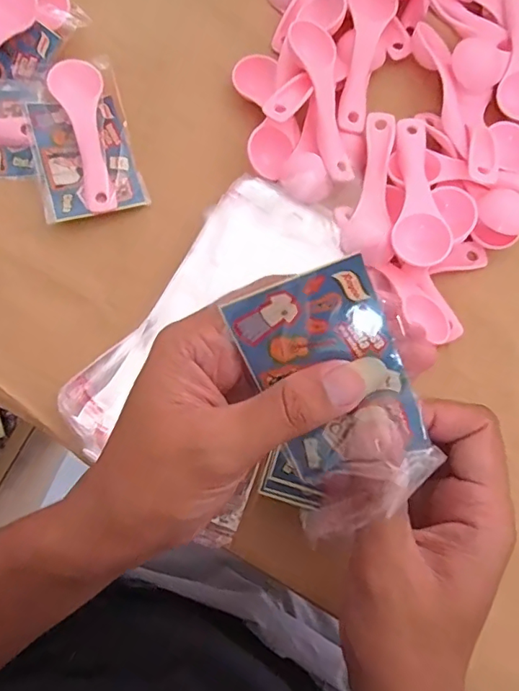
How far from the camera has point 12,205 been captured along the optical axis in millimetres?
337

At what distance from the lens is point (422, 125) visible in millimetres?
343

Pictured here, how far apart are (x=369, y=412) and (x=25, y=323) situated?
0.765ft

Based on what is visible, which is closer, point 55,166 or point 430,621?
point 430,621

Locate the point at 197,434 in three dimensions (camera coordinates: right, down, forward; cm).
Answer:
(-2.3, 3.4, 18.9)

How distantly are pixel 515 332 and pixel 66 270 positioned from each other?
0.302 meters

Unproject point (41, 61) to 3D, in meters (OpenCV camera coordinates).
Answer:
(-0.154, -0.201, 0.358)

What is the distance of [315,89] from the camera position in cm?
33.4

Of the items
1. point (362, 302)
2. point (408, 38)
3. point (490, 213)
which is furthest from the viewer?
point (408, 38)

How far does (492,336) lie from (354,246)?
0.364ft

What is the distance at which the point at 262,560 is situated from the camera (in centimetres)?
27.6

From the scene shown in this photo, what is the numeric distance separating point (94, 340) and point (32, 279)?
0.057m

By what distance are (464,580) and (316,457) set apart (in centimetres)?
7.5

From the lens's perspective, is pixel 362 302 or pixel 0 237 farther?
pixel 0 237

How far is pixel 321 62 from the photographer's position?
0.339 m

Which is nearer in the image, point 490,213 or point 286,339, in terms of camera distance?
point 286,339

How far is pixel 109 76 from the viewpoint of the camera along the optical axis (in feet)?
1.184

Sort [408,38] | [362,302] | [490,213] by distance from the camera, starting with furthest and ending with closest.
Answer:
[408,38] > [490,213] > [362,302]

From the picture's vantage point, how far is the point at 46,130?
349 millimetres

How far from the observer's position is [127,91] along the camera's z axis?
0.363 m

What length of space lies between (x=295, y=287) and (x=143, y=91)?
0.839 feet

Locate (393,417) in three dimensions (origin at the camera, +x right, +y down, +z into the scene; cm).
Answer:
(5.7, 3.0, 21.0)

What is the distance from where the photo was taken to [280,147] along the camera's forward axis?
0.337 m
